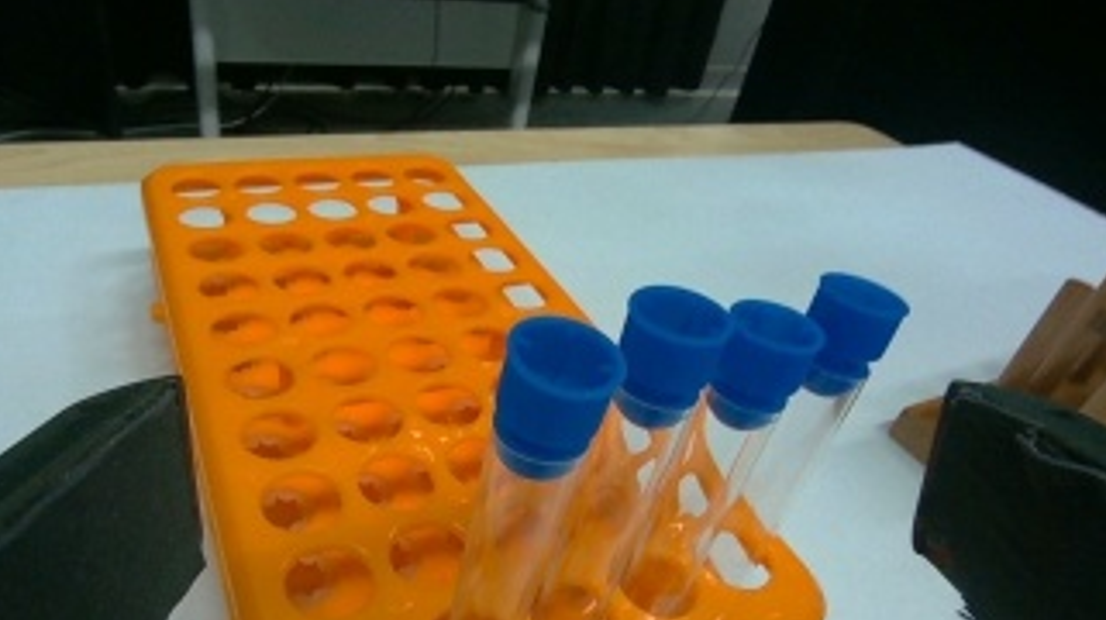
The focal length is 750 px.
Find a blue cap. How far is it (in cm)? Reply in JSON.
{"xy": [563, 359], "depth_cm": 10.4}
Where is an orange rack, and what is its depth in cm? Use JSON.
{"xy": [349, 280], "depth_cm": 24.0}
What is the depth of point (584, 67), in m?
2.409
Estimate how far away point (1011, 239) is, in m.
0.485
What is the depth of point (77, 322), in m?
0.279
